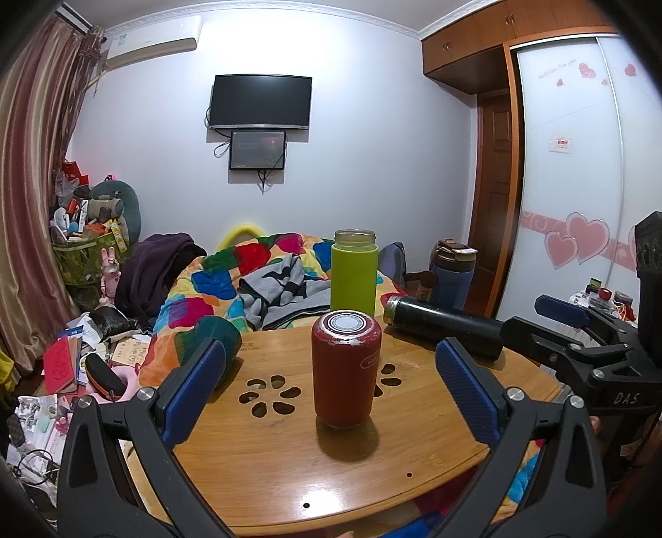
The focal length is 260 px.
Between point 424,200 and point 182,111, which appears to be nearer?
point 182,111

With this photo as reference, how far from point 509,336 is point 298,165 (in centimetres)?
195.4

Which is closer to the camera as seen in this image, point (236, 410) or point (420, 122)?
point (236, 410)

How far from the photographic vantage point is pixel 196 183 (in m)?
1.649

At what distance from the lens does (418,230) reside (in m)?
2.370

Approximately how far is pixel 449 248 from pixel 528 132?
1.471m

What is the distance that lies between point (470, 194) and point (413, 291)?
126.8 centimetres

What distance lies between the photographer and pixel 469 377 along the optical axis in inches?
3.15

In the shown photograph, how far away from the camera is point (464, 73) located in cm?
157.1

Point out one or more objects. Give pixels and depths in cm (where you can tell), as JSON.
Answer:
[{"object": "round wooden table", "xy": [290, 464], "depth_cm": 19.0}, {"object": "dark teal cup", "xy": [219, 335]}, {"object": "red cup", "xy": [346, 368], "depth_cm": 19.4}]

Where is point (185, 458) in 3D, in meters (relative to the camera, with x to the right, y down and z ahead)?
(-0.146, 0.192, 0.170)

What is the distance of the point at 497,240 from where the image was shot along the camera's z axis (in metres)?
2.127

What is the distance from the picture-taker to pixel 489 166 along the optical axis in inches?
82.50

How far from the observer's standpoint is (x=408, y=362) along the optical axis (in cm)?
34.8

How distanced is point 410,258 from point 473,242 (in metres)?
0.788

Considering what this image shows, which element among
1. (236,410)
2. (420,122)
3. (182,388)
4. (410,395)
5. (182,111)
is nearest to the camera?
(182,388)

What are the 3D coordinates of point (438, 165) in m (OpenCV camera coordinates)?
(1.058, -1.013, 2.202)

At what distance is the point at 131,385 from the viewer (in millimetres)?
449
